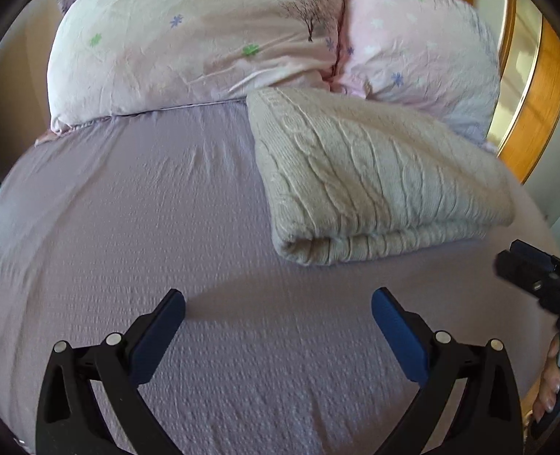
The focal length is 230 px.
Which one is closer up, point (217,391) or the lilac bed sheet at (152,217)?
point (217,391)
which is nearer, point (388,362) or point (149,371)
point (149,371)
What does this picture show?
A folded cream fabric item lies on a bed with a greyish-purple sheet and patterned white pillows, with black gripper fingers in the foreground.
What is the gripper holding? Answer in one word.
Nothing
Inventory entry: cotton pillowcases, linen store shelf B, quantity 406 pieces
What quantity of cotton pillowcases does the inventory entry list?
406 pieces
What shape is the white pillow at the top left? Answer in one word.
Rectangular
